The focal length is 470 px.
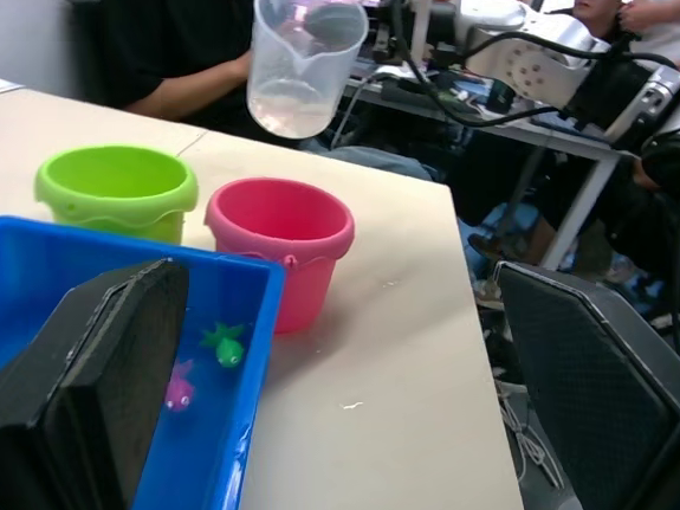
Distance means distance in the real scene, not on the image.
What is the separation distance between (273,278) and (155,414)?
0.231 meters

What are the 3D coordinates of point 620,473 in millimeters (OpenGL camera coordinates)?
(37, -29, -62)

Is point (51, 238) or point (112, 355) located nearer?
point (112, 355)

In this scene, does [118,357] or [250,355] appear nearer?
[118,357]

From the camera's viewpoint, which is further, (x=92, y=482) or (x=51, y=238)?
(x=51, y=238)

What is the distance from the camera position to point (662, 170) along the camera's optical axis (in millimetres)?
340

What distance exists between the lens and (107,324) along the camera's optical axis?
0.062m

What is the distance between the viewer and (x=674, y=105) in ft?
1.144

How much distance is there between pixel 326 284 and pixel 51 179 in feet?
0.730

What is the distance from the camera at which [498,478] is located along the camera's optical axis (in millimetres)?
306

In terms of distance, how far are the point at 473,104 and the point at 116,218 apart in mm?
1022

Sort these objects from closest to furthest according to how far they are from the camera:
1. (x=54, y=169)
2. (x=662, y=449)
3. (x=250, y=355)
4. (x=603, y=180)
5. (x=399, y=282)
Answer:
1. (x=662, y=449)
2. (x=250, y=355)
3. (x=54, y=169)
4. (x=399, y=282)
5. (x=603, y=180)

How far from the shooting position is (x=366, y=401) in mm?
337

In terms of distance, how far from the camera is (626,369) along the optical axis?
6.1cm

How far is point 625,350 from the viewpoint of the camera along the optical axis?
2.45 inches

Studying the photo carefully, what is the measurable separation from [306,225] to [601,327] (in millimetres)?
368

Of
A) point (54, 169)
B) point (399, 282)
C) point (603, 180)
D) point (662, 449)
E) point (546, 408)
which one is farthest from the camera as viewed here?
point (603, 180)

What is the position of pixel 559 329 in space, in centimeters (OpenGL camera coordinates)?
(3.5, -1.2, -7.5)

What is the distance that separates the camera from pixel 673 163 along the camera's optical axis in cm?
33.2

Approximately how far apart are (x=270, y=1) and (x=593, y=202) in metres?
1.115

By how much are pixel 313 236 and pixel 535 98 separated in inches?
8.89

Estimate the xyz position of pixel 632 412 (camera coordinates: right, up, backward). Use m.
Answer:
(0.038, -0.020, -0.060)

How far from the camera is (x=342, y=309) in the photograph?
1.378 ft
